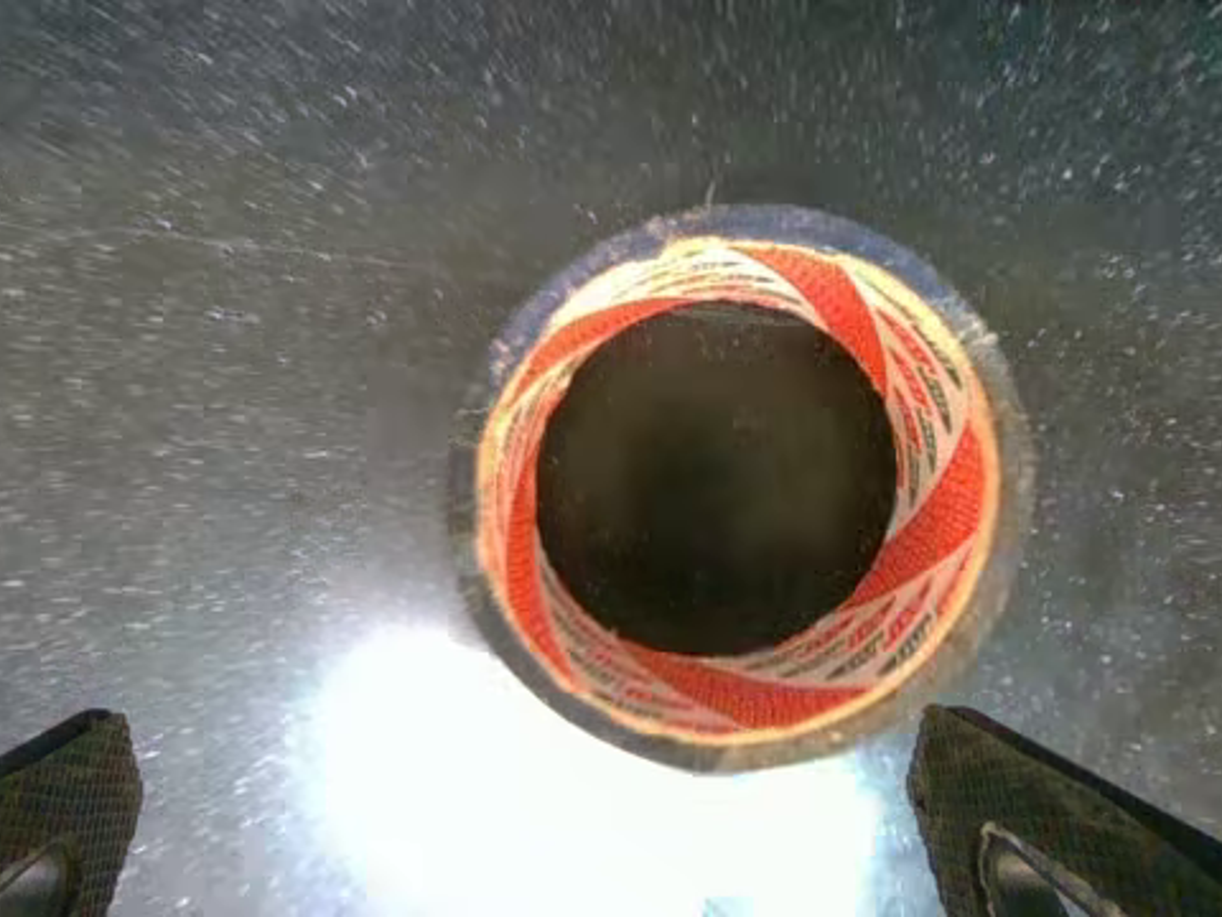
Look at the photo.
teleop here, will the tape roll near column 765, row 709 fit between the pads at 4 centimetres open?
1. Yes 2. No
2. No
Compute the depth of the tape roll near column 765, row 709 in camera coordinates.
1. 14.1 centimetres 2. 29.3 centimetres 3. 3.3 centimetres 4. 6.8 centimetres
1. 14.1 centimetres
